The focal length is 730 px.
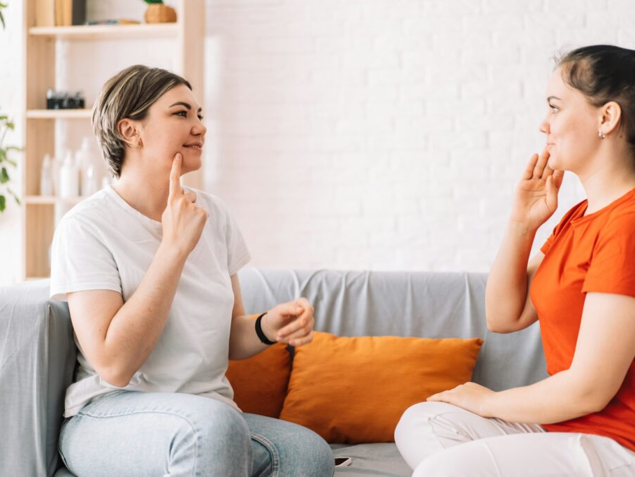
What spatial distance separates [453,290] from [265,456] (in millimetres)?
960

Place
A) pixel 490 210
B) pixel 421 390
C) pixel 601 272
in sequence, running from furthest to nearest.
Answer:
1. pixel 490 210
2. pixel 421 390
3. pixel 601 272

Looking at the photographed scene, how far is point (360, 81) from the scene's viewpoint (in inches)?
133

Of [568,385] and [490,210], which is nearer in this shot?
[568,385]

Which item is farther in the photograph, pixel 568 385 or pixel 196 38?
pixel 196 38

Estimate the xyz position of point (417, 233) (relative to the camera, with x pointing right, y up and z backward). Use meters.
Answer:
(0.46, 0.02, -3.36)

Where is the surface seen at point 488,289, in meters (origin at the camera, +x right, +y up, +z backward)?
(0.42, -0.13, -1.81)

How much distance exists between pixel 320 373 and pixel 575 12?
2017 millimetres

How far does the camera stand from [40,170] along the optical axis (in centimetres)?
357

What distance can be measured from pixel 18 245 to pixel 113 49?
44.3 inches

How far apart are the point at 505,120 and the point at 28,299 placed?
2.25 metres

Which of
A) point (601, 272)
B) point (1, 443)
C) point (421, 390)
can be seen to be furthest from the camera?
point (421, 390)

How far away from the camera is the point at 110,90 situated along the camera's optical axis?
1815 millimetres

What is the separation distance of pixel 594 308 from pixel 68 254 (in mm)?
1126

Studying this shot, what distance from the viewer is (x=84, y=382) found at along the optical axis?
5.72 ft

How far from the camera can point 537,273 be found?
166cm

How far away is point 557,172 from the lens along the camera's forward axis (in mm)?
1731

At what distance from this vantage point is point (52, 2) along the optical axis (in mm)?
3451

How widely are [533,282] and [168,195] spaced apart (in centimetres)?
92

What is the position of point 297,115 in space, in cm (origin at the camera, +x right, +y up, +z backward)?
(-9, 58, -343)

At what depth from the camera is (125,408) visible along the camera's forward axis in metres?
1.61

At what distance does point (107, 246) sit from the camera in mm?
1701
